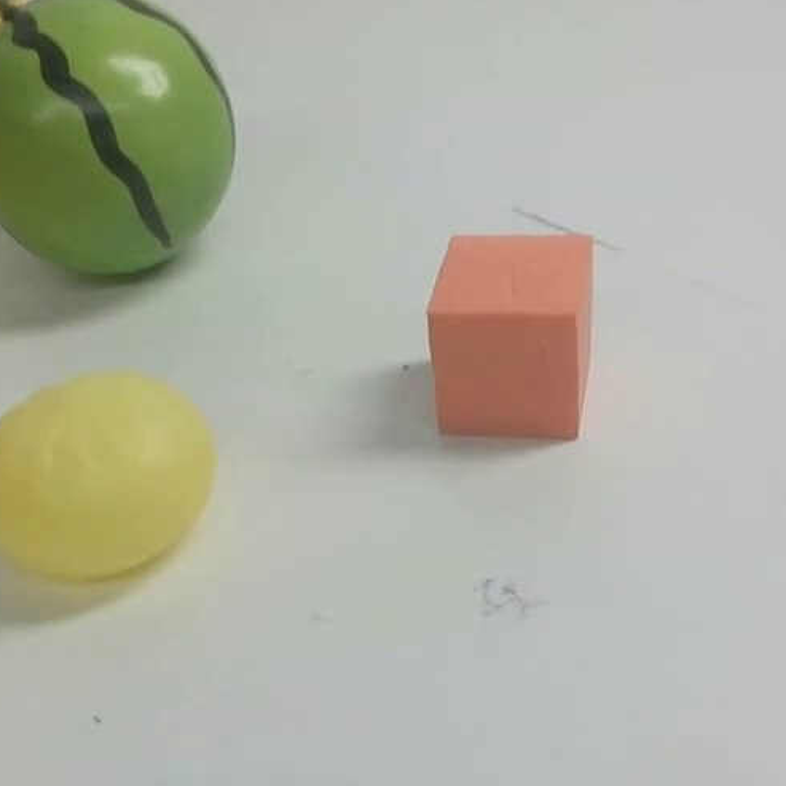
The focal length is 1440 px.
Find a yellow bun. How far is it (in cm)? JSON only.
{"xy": [99, 455], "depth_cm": 30.5}
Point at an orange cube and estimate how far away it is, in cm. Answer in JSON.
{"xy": [510, 303], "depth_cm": 31.7}
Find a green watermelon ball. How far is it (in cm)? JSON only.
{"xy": [99, 141], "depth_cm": 36.8}
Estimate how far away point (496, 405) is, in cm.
33.5
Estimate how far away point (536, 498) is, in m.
0.324
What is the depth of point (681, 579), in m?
0.299
